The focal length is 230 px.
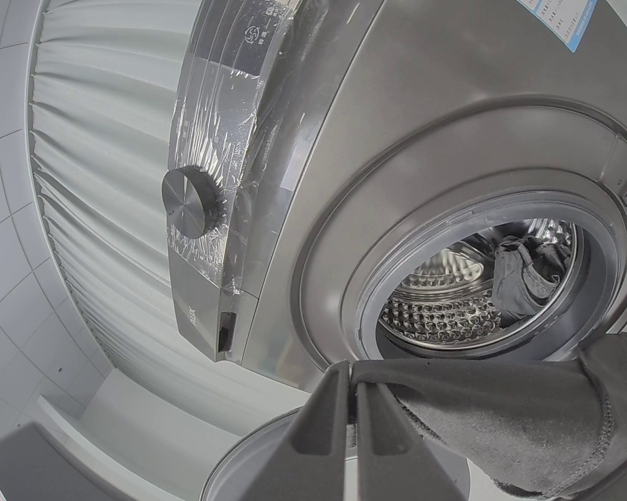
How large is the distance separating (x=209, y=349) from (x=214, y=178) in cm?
28.1

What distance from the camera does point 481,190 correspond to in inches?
5.31

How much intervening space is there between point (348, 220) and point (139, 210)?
3.883ft

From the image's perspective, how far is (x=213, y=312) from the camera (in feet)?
0.866

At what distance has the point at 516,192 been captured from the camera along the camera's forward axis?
4.92 inches

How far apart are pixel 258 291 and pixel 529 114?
0.266m

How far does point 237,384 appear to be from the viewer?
5.673 ft

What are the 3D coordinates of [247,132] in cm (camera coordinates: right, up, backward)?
(-4.4, 7.5, -13.8)

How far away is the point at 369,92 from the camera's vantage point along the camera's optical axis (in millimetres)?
113

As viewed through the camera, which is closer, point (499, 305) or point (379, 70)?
point (379, 70)

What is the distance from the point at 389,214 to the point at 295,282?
0.356 ft

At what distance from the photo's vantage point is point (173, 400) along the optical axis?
2.696m

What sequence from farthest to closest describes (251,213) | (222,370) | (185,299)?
(222,370) > (185,299) > (251,213)

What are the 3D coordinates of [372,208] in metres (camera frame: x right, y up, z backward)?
(0.043, 0.030, -0.164)

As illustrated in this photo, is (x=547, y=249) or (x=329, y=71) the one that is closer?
(x=329, y=71)

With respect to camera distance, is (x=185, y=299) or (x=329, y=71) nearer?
(x=329, y=71)

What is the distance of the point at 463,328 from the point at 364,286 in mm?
324

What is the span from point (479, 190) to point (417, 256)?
0.069 meters

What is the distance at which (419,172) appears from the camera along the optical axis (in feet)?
0.457

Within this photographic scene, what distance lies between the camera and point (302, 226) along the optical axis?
0.579ft

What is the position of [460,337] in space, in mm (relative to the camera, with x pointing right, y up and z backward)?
(290, -180, -395)

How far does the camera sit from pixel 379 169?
14.2 cm

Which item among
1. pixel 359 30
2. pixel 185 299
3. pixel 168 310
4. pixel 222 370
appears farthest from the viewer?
pixel 222 370
